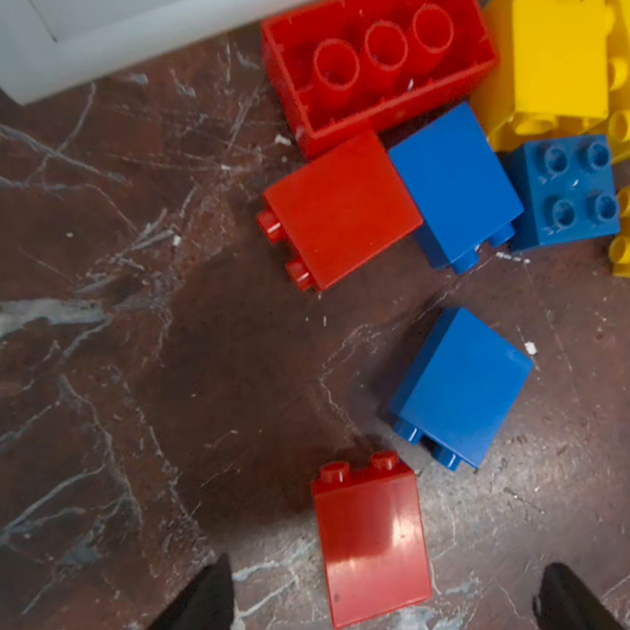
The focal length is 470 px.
Prompt: Compared with the long red block near column 376, row 55, does the blue brick near column 453, row 399 have more room between it and the photo's top edge?
Response: yes

Prompt: For the blue brick near column 453, row 399 to be deleted by the crop, which half of the frame should be trimmed off, right or left?
Response: right

